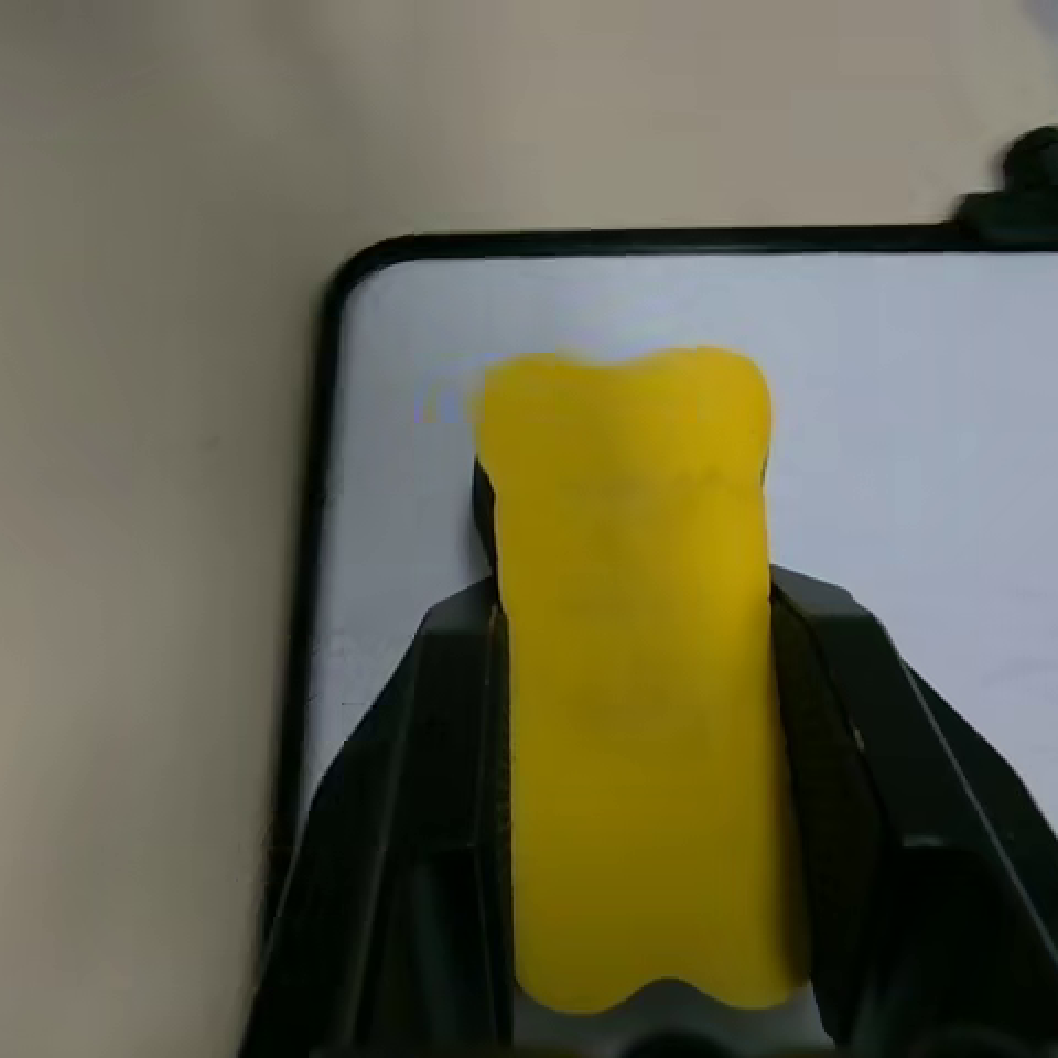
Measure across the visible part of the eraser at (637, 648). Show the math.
Physical size ≈ 6.1 cm
Edge pixels: (620, 363), (658, 979)
Size in pixels = sqrt((658 - 620)^2 + (979 - 363)^2) = 617 px
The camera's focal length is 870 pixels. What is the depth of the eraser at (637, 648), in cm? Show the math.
Depth = focal length * physical size / size in pixels = 870 * 6.1 / 617 = 8.6 cm
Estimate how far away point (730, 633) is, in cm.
8.4
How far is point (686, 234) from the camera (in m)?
0.129
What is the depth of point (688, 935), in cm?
7.6
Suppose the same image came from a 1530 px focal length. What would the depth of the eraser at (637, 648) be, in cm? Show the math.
Depth = focal length * physical size / size in pixels = 1530 * 6.1 / 617 = 15.1 cm
